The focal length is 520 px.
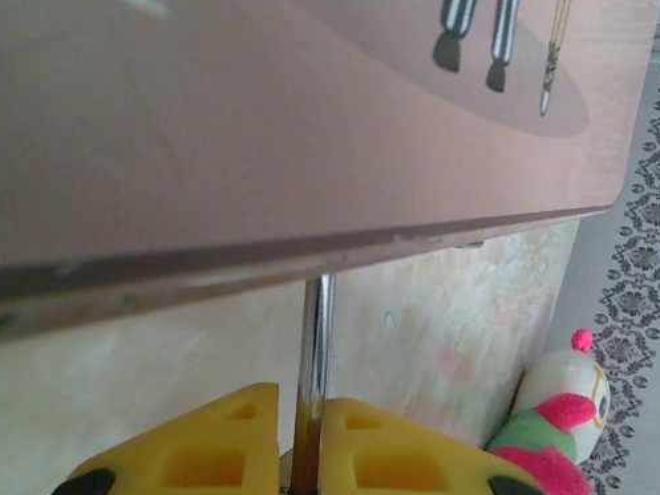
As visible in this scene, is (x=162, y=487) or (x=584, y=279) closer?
(x=162, y=487)

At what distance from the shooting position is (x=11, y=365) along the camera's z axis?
10.8cm

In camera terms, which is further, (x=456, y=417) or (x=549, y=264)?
(x=549, y=264)

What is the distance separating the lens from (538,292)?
54.1 centimetres

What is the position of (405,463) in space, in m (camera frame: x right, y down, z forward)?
(0.010, 0.030, 0.074)

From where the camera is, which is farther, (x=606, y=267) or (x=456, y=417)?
(x=606, y=267)

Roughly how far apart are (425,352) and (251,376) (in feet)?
0.518

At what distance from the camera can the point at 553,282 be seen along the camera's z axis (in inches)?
23.19

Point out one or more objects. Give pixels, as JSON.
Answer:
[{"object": "padlock", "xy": [314, 328]}]

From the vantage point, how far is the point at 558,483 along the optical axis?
441mm

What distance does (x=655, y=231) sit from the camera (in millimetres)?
680

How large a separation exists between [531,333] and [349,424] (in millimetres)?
528

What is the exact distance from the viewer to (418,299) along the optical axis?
28.7 centimetres

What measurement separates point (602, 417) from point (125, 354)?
1.710 feet

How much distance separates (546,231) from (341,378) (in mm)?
348

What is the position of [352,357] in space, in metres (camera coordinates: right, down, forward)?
(0.010, 0.049, 0.238)

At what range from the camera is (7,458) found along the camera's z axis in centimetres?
11.3

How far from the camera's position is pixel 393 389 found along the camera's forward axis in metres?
0.287
